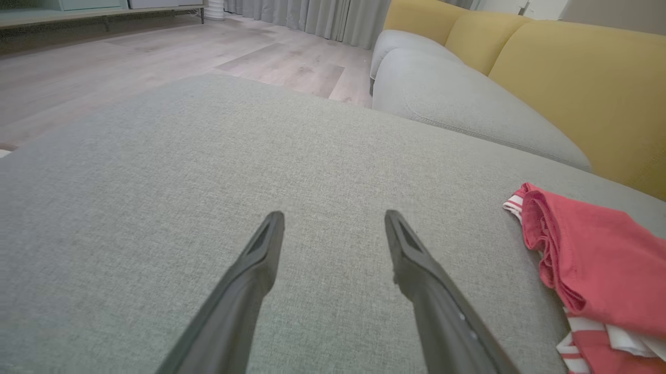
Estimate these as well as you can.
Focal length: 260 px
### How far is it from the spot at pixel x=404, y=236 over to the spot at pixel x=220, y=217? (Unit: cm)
About 15.3cm

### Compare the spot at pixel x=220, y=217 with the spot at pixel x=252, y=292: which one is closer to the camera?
The spot at pixel x=252, y=292

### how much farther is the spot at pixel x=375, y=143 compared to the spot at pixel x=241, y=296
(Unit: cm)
About 25.5cm

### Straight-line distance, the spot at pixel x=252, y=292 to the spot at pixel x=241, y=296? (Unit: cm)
About 0.5cm

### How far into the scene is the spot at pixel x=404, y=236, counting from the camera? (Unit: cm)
About 9.0cm

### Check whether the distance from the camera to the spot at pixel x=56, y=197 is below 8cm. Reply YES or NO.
NO

